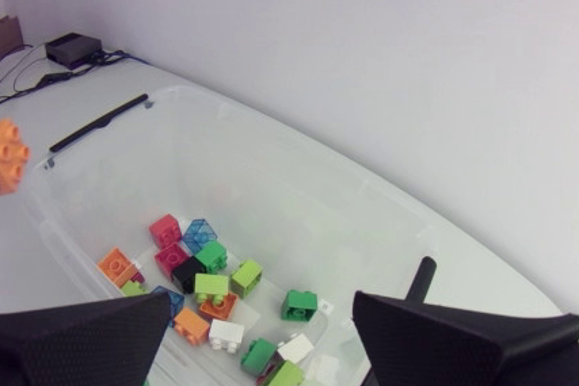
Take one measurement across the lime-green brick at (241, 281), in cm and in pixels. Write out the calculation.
Physical span ~ 4.0 cm
Endpoints: (233, 292), (257, 264)
Span in pixels = sqrt((257 - 233)**2 + (292 - 264)**2) = 37 px
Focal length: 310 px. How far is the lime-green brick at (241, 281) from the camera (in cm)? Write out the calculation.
Depth = focal length * physical span / span in pixels = 310 * 4.0 / 37 = 33.5 cm
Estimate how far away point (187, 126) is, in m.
0.296
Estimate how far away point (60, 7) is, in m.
0.781
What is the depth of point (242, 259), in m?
0.363
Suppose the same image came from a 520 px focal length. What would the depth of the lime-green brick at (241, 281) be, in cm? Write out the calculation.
Depth = focal length * physical span / span in pixels = 520 * 4.0 / 37 = 56.2 cm
